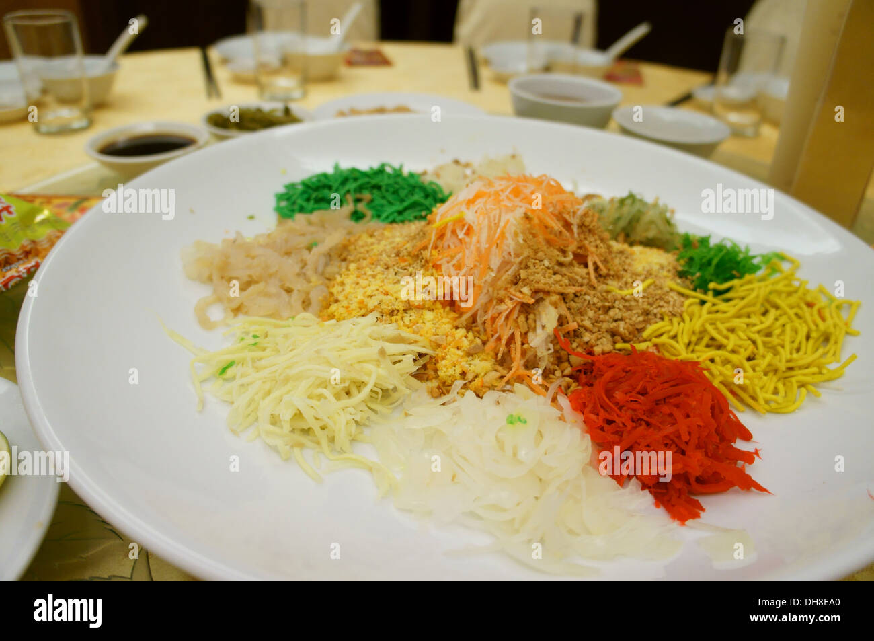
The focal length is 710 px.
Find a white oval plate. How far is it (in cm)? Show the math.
Location: (396, 101)
Endpoints: (313, 109), (484, 113)
Size in pixels = √((484 − 313)² + (113 − 109)²) = 171 px
True size ≈ 15.8 cm
Depth = focal length × true size ÷ size in pixels = 710 × 15.8 ÷ 171 = 65.6 cm
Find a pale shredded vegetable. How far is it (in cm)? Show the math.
Location: (515, 478)
Endpoints: (374, 421), (676, 552)
Size in pixels = √((676 − 374)² + (552 − 421)²) = 329 px
True size ≈ 15.5 cm
Depth = focal length × true size ÷ size in pixels = 710 × 15.5 ÷ 329 = 33.4 cm
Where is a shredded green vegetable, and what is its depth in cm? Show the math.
Location: (366, 183)
Endpoints: (276, 194), (448, 194)
Size in pixels = 448 − 276 = 172 px
True size ≈ 12.3 cm
Depth = focal length × true size ÷ size in pixels = 710 × 12.3 ÷ 172 = 50.8 cm
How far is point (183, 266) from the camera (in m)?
0.439
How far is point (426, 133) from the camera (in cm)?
57.9
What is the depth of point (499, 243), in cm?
41.5
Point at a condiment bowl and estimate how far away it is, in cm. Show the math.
Location: (147, 160)
Endpoints: (85, 152), (209, 134)
Size in pixels = √((209 − 85)² + (152 − 134)²) = 125 px
True size ≈ 9.3 cm
Depth = focal length × true size ÷ size in pixels = 710 × 9.3 ÷ 125 = 52.8 cm
